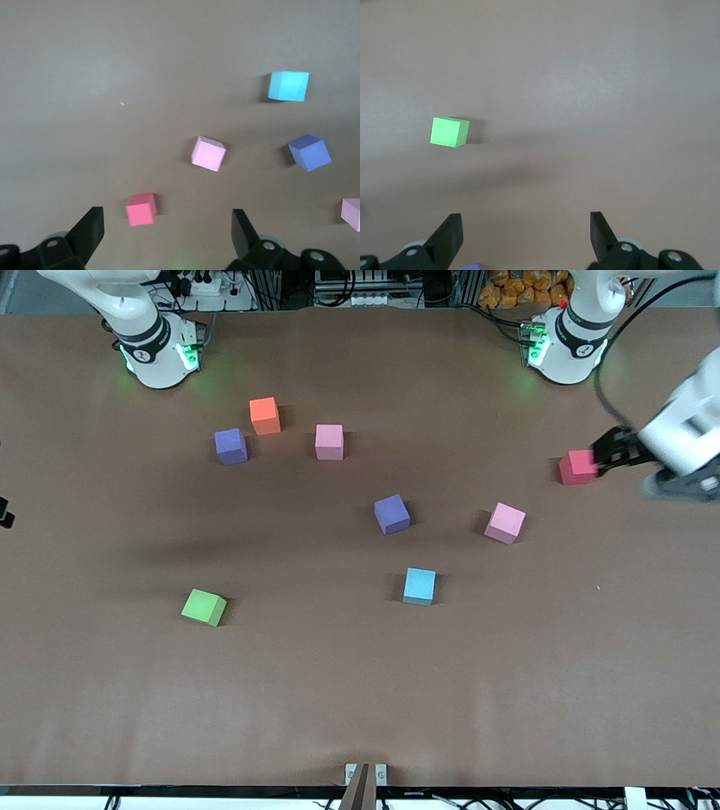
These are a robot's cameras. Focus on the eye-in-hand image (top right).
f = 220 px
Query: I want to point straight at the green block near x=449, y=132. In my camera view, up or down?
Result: Direction: up.
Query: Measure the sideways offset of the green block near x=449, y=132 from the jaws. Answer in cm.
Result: For the green block near x=449, y=132: 18.7 centimetres left.
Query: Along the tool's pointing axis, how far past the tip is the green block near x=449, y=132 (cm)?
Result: The green block near x=449, y=132: 31.6 centimetres.
